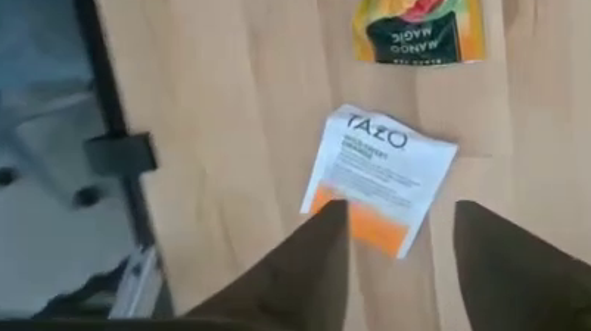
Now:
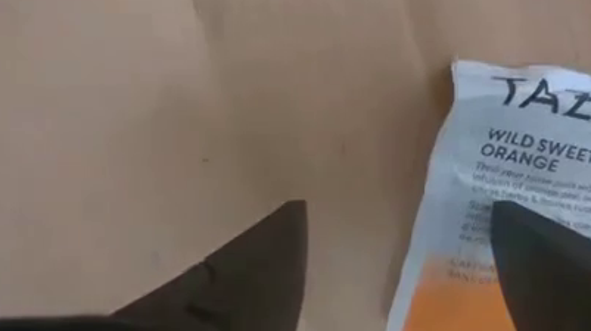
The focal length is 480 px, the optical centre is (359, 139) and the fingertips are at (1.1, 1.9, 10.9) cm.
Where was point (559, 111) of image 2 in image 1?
[370, 133]
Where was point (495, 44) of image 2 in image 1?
[361, 99]
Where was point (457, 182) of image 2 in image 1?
[332, 154]
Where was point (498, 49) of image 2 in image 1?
[362, 101]
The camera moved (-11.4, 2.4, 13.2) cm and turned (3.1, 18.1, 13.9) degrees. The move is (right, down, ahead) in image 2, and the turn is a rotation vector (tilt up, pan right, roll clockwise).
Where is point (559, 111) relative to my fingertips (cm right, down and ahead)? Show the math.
In image 1: (370, 133)
Lens distortion: small
Without the rotation = (370, 133) rotated by (-3.1, -18.1, -13.9) degrees = (217, 176)
Shift in x = 217 - 559 = -342 px
Pixels from centre = 217 - 359 = -142 px
Depth = (focal length * move right - pixels from centre * move ahead) / shift = (480 * (-11.4) - (-142) * 13.2) / (-342) = (-5472 - (-1874.4)) / (-342) = -3597.6 / (-342) = 10.5 cm
Right of the camera = (x - centre x) * depth / focal length = (559 - 359) * 10.5 / 480 = 4.4 cm
Down from the camera = (y - centre y) * depth / focal length = (111 - 139) * 10.5 / 480 = -0.6 cm
From the fingertips = (right, down, depth) - fingertips = (4.4, -0.6, 10.5) - (1.1, 1.9, 10.9) = (3.3, -2.5, -0.4) cm
If I closed now, would that point be between the fingertips? no
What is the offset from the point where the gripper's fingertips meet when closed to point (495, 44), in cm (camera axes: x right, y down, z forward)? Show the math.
In image 1: (361, 99)
Lens distortion: small
Without the rotation = (361, 99) rotated by (-3.1, -18.1, -13.9) degrees = (199, 143)
Shift in x = 199 - 495 = -296 px
Pixels from centre = 199 - 359 = -160 px
Depth = (focal length * move right - pixels from centre * move ahead) / shift = (480 * (-11.4) - (-160) * 13.2) / (-296) = (-5472 - (-2112)) / (-296) = -3360 / (-296) = 11.4 cm
Right of the camera = (x - centre x) * depth / focal length = (495 - 359) * 11.4 / 480 = 3.2 cm
Down from the camera = (y - centre y) * depth / focal length = (44 - 139) * 11.4 / 480 = -2.3 cm
From the fingertips = (right, down, depth) - fingertips = (3.2, -2.3, 11.4) - (1.1, 1.9, 10.9) = (2.1, -4.2, 0.5) cm
If I closed now, would that point be between the fingertips? no
